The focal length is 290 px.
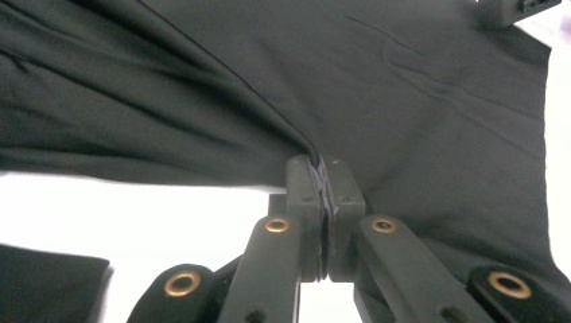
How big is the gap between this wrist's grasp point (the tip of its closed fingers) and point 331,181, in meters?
0.028

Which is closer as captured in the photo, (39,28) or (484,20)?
(39,28)

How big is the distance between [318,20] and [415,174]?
0.108 metres

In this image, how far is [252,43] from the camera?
161 mm

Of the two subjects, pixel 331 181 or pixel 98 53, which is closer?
pixel 331 181

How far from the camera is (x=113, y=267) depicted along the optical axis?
0.333ft

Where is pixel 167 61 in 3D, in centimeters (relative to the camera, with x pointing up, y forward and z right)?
(4.6, 13.5, -5.4)

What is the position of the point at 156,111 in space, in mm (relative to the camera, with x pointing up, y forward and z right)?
(21, 122, -53)

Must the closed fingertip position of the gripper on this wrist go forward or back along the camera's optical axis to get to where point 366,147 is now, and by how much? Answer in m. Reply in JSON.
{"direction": "forward", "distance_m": 0.038}

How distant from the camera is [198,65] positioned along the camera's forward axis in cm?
13.6

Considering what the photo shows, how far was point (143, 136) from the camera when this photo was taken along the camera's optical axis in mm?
115

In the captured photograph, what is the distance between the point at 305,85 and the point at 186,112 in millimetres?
67

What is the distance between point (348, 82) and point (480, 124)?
8.7 cm

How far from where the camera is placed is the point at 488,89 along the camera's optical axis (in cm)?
18.8

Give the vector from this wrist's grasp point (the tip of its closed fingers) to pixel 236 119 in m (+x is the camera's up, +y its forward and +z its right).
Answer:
(0.026, 0.020, -0.032)

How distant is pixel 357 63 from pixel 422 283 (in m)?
0.147

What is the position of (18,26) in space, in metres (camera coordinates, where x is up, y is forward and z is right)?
(0.056, 0.121, -0.111)

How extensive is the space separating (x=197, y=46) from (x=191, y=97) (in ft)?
0.094

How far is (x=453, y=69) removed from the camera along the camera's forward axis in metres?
0.187

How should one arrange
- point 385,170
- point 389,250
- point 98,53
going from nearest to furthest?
point 389,250, point 98,53, point 385,170

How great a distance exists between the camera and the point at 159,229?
109mm

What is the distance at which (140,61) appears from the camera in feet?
0.434

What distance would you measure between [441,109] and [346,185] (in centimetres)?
12.5

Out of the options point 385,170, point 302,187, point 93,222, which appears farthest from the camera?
point 385,170

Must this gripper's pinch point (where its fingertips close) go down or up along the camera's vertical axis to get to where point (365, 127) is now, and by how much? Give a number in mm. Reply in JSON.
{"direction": "up", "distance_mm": 25}

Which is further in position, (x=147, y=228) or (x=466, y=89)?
(x=466, y=89)

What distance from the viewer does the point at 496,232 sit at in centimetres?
15.5
